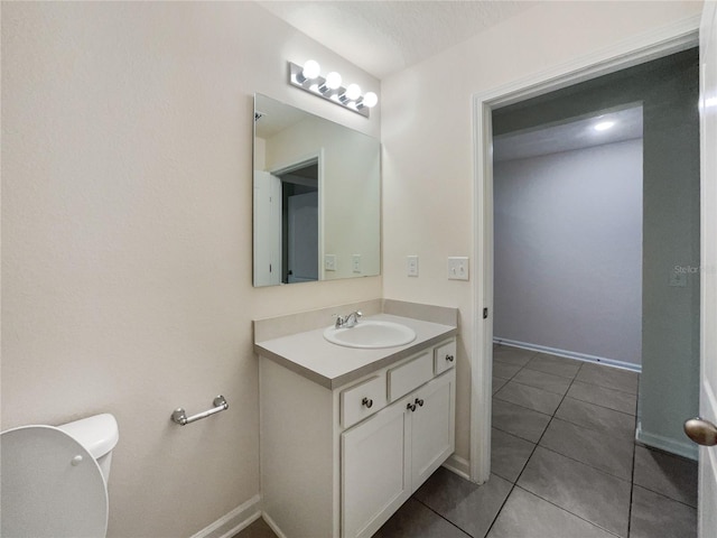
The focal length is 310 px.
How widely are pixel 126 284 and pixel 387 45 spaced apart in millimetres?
1630

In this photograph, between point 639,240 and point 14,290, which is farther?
point 639,240

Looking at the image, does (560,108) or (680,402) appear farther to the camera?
(560,108)

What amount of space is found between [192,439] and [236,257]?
2.42 ft

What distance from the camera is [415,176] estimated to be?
180 cm

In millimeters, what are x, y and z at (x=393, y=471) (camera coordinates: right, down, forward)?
(144, 824, 1283)

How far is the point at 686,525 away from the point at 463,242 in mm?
1521

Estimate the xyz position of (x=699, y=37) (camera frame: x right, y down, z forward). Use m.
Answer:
(1.12, -0.76, 1.03)

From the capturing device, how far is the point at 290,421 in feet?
4.10

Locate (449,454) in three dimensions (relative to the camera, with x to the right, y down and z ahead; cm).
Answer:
(47, 96, 164)

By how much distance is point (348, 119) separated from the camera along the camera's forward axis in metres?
1.78

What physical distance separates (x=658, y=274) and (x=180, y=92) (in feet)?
8.50

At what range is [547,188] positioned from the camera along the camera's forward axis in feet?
11.1

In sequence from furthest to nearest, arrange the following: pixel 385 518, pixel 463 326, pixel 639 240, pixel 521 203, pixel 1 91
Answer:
1. pixel 521 203
2. pixel 639 240
3. pixel 463 326
4. pixel 385 518
5. pixel 1 91

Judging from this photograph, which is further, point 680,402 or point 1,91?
point 680,402

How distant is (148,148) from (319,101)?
88 centimetres

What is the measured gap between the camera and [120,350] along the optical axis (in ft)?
3.47

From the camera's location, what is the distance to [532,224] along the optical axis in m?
3.50

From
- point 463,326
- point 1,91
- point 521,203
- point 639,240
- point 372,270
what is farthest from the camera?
point 521,203

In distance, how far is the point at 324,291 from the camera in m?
1.69

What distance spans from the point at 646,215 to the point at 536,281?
1.72 metres

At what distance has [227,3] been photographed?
1.28m

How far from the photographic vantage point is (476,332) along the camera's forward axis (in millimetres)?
1584
